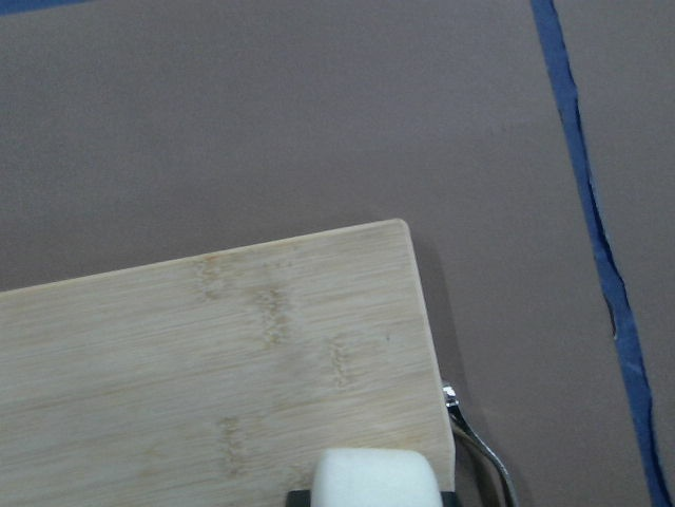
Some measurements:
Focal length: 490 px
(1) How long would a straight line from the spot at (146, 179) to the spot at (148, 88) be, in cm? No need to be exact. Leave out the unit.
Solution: 3
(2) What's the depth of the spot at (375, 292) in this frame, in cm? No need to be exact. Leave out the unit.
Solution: 16
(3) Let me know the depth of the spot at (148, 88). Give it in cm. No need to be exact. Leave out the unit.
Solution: 18
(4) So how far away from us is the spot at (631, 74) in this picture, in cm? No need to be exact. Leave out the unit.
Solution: 20
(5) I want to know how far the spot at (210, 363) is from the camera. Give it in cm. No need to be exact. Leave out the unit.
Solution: 16
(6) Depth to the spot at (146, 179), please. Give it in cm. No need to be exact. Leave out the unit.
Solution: 18
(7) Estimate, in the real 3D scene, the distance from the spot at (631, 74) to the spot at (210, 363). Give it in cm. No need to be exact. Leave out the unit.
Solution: 20
